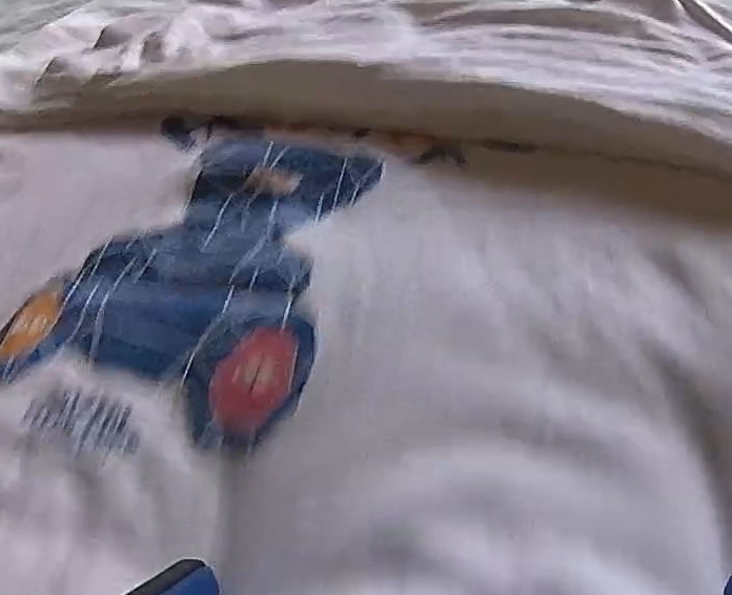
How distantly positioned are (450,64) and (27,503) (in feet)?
0.644

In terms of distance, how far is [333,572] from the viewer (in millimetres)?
144

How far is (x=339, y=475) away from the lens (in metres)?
0.161

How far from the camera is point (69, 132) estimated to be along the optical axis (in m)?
0.311

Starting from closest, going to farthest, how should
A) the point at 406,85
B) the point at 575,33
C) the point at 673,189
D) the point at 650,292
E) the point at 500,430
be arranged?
the point at 500,430 < the point at 650,292 < the point at 673,189 < the point at 406,85 < the point at 575,33

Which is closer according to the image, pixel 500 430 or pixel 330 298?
pixel 500 430

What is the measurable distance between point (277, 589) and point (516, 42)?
0.785 feet

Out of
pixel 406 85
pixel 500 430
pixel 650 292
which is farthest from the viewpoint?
pixel 406 85

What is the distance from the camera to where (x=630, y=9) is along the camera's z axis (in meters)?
0.339

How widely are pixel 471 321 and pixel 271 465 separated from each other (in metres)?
0.060

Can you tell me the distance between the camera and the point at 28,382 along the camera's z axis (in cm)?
19.6

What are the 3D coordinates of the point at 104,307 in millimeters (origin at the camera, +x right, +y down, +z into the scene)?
(-74, 1, 214)

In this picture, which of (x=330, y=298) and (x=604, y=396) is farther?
(x=330, y=298)

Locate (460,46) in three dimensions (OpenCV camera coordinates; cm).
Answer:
(3.6, -10.2, 30.6)

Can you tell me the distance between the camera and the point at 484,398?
0.563 feet

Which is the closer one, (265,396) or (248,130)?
(265,396)

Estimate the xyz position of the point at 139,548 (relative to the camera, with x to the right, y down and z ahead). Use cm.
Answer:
(-4.8, 5.0, 15.2)

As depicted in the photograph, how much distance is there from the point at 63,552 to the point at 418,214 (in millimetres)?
131

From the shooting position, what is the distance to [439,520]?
150 millimetres

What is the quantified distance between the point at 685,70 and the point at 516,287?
0.146 m

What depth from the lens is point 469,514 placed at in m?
0.150

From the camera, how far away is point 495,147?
9.78 inches

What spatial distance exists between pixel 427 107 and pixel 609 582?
0.169m
